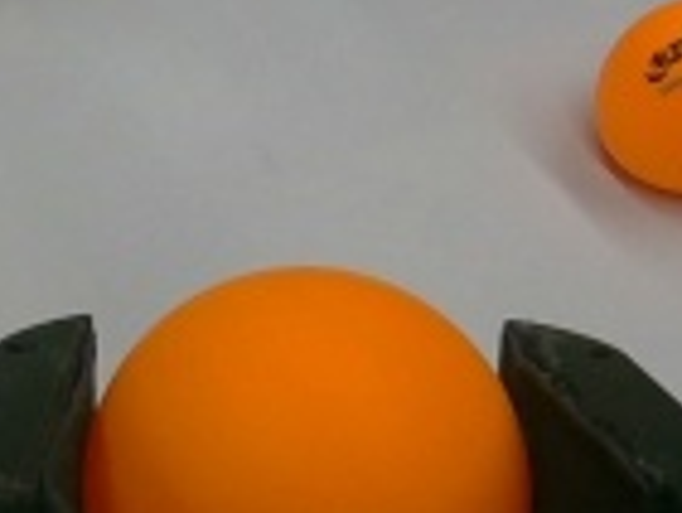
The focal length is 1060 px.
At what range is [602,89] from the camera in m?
0.232

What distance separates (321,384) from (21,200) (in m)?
0.144

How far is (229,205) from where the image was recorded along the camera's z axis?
0.689 feet

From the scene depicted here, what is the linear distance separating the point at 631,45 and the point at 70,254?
0.394 ft

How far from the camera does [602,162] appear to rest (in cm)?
24.1

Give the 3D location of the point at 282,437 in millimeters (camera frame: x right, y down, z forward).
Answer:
(-4, 12, 69)

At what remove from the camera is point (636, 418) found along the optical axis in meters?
0.077

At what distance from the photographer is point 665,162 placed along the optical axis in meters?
0.224

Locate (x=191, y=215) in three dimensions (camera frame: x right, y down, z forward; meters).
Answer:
(-0.030, -0.008, 0.207)

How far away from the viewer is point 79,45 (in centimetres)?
23.2

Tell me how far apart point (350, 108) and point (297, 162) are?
22mm

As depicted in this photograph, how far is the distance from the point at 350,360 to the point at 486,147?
0.169 meters

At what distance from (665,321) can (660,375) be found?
0.55 inches

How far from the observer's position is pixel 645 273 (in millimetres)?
222

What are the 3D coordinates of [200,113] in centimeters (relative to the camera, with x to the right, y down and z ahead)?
(-3.1, -3.0, 22.5)

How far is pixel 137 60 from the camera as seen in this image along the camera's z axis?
23.2 centimetres

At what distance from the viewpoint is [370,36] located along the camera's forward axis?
0.254 m

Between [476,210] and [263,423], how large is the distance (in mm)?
159
